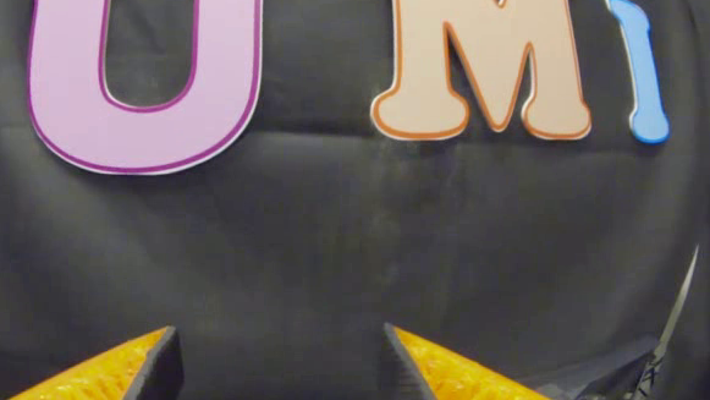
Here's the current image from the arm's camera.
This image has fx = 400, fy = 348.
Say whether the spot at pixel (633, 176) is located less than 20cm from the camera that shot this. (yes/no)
no
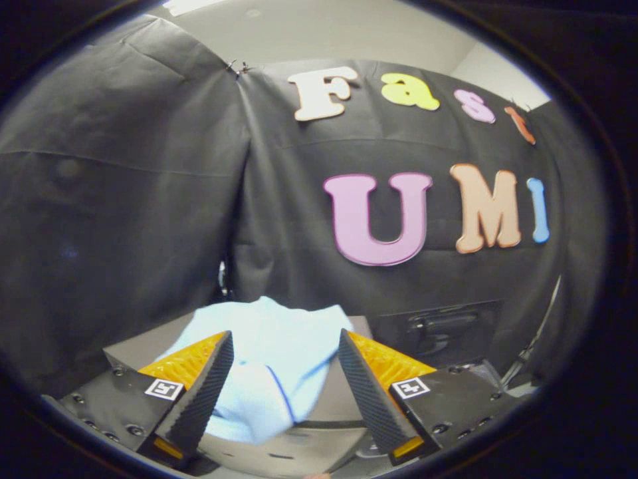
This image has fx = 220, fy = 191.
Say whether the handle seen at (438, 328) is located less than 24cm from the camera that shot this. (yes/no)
no
